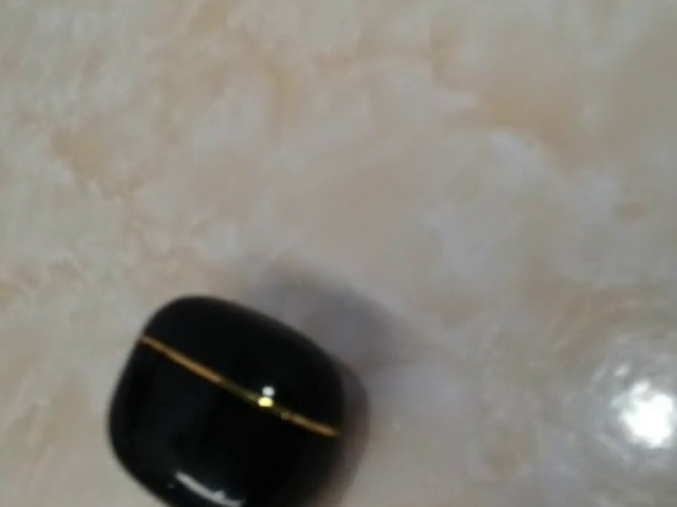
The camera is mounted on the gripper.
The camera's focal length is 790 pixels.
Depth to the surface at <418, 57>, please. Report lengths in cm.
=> 18.4 centimetres.
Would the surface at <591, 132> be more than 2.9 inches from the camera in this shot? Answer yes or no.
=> Yes.
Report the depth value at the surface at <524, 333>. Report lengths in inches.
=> 5.8 inches.
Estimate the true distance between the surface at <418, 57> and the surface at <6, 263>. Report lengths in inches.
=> 5.8 inches.
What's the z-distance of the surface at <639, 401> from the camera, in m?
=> 0.133 metres.
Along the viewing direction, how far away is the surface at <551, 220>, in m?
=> 0.153 metres.
